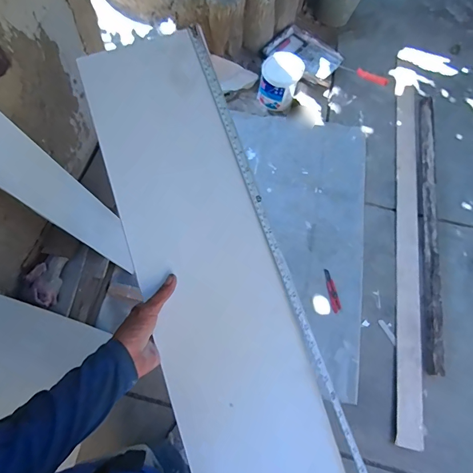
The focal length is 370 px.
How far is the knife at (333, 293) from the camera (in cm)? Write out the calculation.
Edges: (325, 269), (338, 312)
Real size across the line of sight ≈ 17.5 cm
Size in the image = √((338 - 325)² + (312 - 269)²) = 45 px
Depth = focal length × real size / size in the image = 370 × 17.5 / 45 = 143.9 cm
